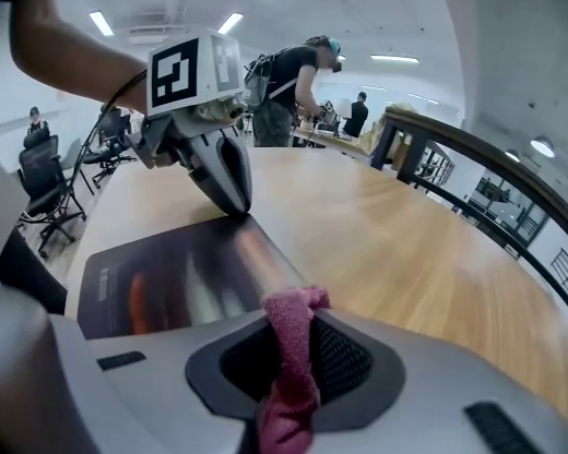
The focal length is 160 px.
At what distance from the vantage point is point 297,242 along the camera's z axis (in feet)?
0.597

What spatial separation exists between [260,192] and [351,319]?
23.3cm

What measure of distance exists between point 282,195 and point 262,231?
9.9 centimetres

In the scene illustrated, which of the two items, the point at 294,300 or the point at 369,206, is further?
the point at 369,206

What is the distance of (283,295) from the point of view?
0.097 meters

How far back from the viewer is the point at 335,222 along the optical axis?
0.225m

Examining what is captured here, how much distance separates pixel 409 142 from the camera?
52.6 cm

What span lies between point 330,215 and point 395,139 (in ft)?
2.262

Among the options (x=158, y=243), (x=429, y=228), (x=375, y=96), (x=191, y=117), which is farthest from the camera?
(x=375, y=96)

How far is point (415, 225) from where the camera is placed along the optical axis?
0.254 m

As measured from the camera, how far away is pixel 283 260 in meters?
0.160

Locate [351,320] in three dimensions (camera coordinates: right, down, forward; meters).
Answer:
(0.036, 0.051, 0.078)

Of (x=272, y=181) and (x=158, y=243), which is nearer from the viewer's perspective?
(x=158, y=243)

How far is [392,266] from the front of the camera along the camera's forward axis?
16.6 centimetres

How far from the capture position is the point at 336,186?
13.43 inches

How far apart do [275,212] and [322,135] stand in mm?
1221

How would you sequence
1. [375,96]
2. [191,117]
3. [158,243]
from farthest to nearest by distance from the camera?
[375,96] > [158,243] > [191,117]

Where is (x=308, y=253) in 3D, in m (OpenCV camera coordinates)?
(0.026, 0.028, 0.170)

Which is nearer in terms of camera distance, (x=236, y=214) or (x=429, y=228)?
(x=236, y=214)

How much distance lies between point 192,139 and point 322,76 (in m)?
6.992

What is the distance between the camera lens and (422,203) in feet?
1.178

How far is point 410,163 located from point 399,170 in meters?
0.057

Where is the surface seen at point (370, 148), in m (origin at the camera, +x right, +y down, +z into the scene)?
(0.425, -0.392, 0.706)
